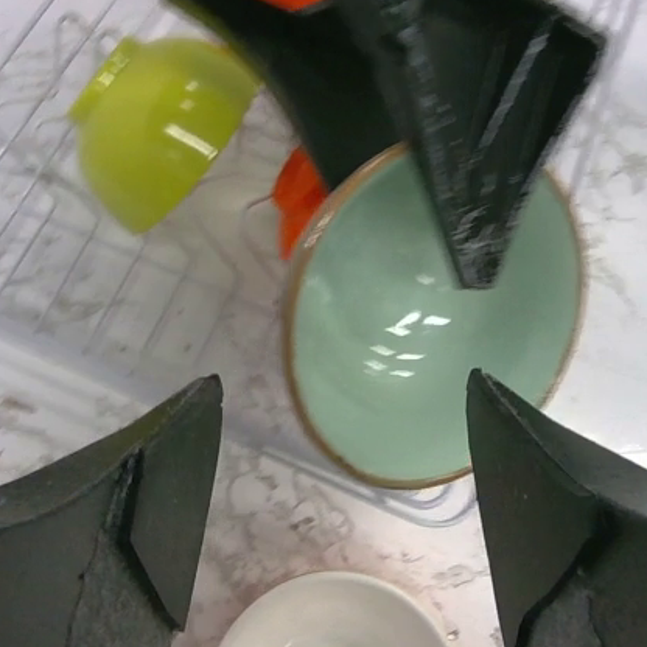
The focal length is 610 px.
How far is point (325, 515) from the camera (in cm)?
33.9
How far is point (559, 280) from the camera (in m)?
0.221
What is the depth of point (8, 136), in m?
0.397
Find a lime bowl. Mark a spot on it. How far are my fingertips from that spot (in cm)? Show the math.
Where the fingertips would meet: pixel (342, 388), depth ~ 14.9 cm
Lime bowl: pixel (160, 125), depth ~ 28.6 cm
Forward = object depth - fingertip depth = 28.6 - 14.9 = 13.7 cm
Right of the fingertips ~ -8.7 cm
Down from the fingertips ~ -10.6 cm
Distance = sqrt(forward**2 + right**2 + down**2) = sqrt(13.7**2 + (-8.7)**2 + (-10.6)**2) = 19.4 cm
